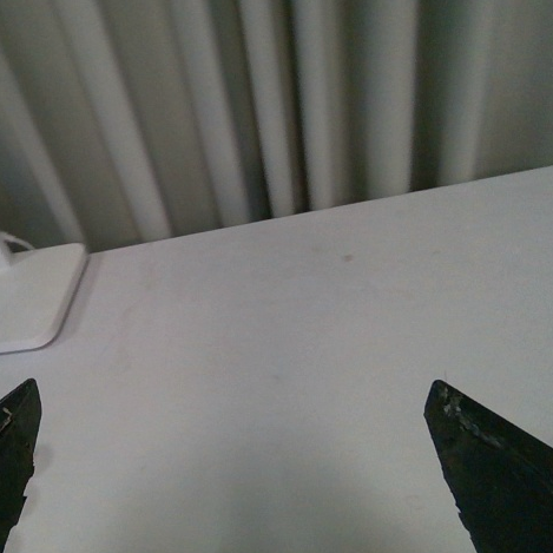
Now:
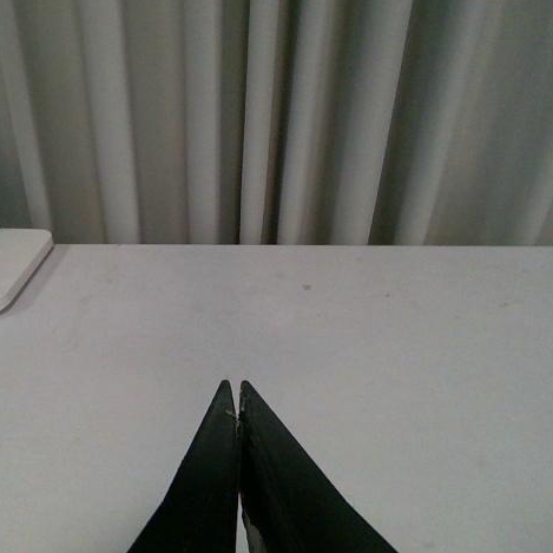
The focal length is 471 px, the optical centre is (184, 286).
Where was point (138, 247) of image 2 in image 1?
[169, 242]
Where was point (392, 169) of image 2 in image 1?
[423, 104]
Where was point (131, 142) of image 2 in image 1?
[141, 139]
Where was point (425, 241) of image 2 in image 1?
[473, 173]
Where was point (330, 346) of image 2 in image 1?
[379, 324]
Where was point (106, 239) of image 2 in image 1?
[139, 236]
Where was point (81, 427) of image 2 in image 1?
[145, 453]
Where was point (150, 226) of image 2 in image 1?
[179, 215]
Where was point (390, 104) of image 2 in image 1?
[410, 38]
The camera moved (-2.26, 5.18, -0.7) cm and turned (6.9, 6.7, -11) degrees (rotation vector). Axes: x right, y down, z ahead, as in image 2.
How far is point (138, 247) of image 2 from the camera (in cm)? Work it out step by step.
In image 1: (169, 242)
Lens distortion: small
With the camera's turn undone = (169, 242) rotated by (-6.9, -6.7, 11) degrees = (117, 291)
Disparity in y = 291 - 247 = 44 px
Pixels from centre = 291 - 286 = 5 px
Depth = (focal length · move down - pixels from centre · move ahead) / disparity = (471 · 5.18 - 5 · (-0.7)) / 44 = (2439.78 - (-3.5)) / 44 = 2443.28 / 44 = 55.5 cm
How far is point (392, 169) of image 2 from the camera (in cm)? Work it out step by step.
In image 1: (423, 104)
Lens distortion: small
With the camera's turn undone = (423, 104) rotated by (-6.9, -6.7, 11) degrees = (373, 213)
Disparity in y = 213 - 169 = 44 px
Pixels from centre = 213 - 286 = -73 px
Depth = (focal length · move down - pixels from centre · move ahead) / disparity = (471 · 5.18 - (-73) · (-0.7)) / 44 = (2439.78 - 51.1) / 44 = 2388.68 / 44 = 54.3 cm
